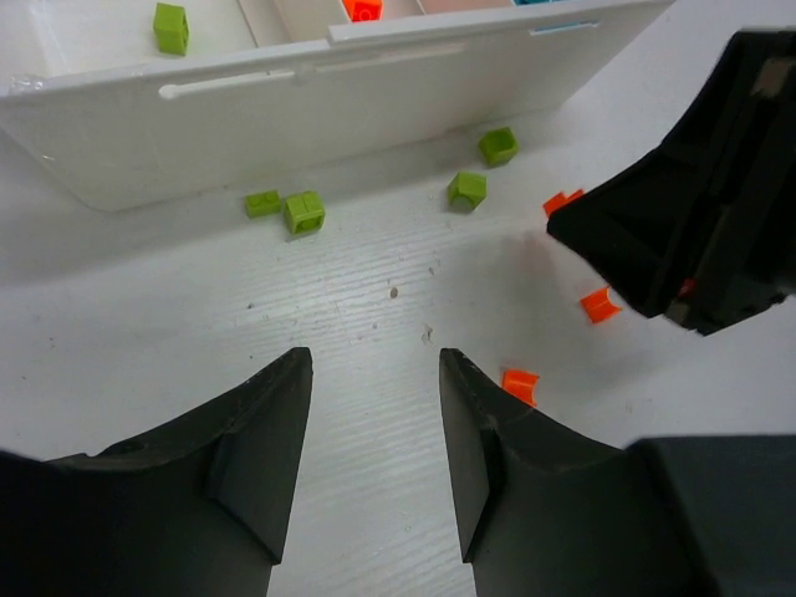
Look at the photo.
If you listed the objects in the order a Hebrew reader scans a line, which comes first, the lime green brick at x=468, y=187 or the lime green lego at x=169, y=25?
Answer: the lime green brick
Starting above the lime green brick at x=468, y=187, does the gripper need to move left in the image to reach the lime green lego at x=169, y=25?
Answer: yes
If the photo were flipped upside down, which of the lime green lego at x=169, y=25 or the lime green brick at x=468, y=187 would end up nearer the bottom edge?
Answer: the lime green lego
